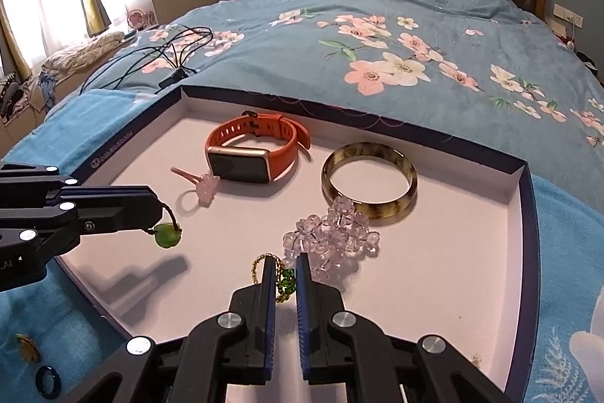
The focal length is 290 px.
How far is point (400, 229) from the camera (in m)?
0.16
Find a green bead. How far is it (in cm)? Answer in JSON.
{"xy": [167, 234], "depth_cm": 14.8}
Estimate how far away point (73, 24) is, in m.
1.61
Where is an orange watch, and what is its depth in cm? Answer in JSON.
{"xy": [256, 165], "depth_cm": 18.0}
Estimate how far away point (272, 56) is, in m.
0.46
